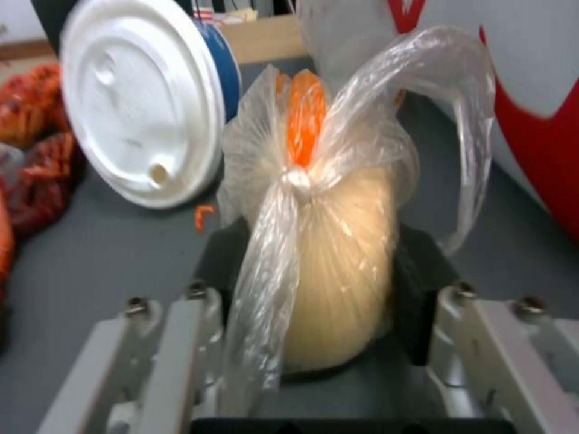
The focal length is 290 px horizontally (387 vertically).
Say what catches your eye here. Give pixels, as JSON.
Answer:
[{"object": "knotted bag", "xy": [325, 241]}]

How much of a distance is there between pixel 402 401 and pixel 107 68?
186 mm

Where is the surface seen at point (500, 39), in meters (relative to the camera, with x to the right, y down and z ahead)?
(0.101, -0.064, 0.139)

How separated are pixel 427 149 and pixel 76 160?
0.280 meters

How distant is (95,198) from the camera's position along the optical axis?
0.226 metres

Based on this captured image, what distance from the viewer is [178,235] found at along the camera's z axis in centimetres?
18.9

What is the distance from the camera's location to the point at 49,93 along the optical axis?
0.902 ft

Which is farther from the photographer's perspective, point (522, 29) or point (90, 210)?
point (90, 210)

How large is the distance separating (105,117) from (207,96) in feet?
0.187

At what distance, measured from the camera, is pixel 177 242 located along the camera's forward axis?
0.608ft

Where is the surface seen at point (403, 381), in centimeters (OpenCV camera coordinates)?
(4.6, 5.1, 11.9)

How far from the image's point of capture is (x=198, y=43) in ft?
0.534

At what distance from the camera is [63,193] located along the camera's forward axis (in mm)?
212

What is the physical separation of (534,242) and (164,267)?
0.692 ft

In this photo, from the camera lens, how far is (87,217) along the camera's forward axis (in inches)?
8.20

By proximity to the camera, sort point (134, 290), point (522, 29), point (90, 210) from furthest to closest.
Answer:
point (90, 210) > point (134, 290) > point (522, 29)

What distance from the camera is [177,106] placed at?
0.528ft

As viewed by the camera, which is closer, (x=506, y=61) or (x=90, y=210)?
(x=506, y=61)
